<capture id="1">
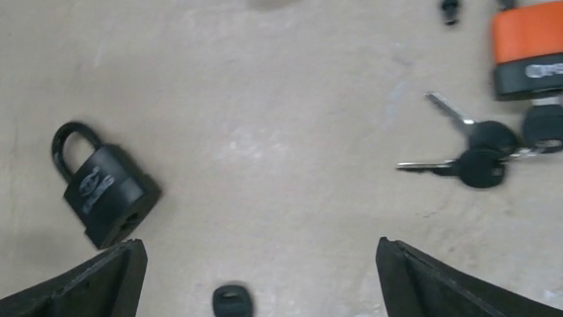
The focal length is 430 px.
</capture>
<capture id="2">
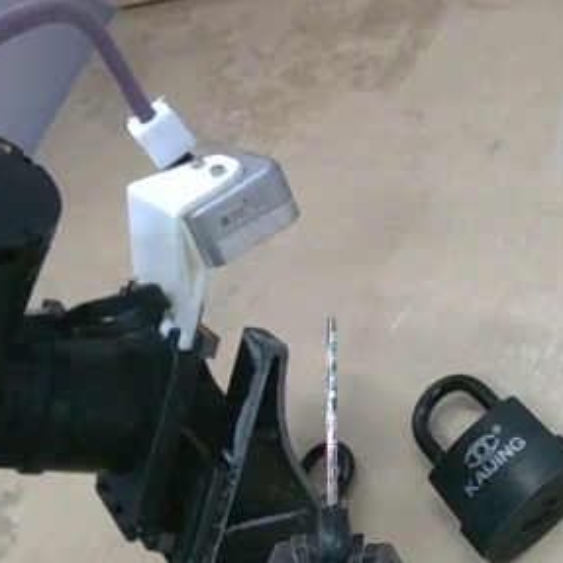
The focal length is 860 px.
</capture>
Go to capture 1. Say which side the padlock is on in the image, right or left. left
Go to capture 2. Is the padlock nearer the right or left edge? right
